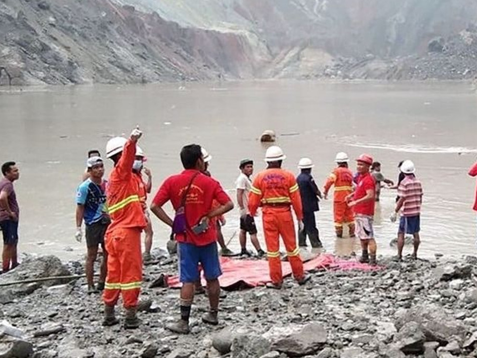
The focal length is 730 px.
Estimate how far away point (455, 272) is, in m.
7.691
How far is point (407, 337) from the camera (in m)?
5.469
